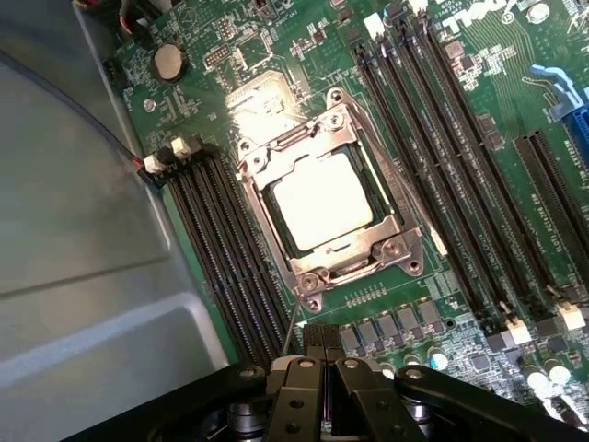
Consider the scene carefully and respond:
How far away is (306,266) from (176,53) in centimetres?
14.3

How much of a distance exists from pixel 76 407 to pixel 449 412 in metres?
0.126

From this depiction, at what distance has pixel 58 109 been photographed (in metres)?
0.180

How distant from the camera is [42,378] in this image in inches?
4.87

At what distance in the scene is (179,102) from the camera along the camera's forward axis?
215 mm

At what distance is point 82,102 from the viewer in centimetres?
19.7

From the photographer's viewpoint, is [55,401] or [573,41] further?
[573,41]

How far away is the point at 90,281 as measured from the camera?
15.6cm

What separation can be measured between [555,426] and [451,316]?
104 millimetres

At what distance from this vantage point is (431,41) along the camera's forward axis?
0.169 m

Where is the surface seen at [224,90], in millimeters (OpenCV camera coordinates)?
(-40, -77, 206)

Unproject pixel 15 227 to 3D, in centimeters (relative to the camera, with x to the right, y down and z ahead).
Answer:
(-10.6, 0.1, 13.6)

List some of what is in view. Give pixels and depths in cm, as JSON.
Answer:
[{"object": "cpu", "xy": [322, 197], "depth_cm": 18.3}, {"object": "thin lever", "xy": [290, 332], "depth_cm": 19.9}]

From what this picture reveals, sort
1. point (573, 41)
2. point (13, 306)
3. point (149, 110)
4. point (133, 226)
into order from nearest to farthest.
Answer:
point (13, 306) → point (573, 41) → point (133, 226) → point (149, 110)

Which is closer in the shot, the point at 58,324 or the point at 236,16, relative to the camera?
the point at 58,324

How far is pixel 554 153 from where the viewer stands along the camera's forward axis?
0.159 metres

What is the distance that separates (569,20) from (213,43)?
0.173m

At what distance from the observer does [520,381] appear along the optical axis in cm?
16.8
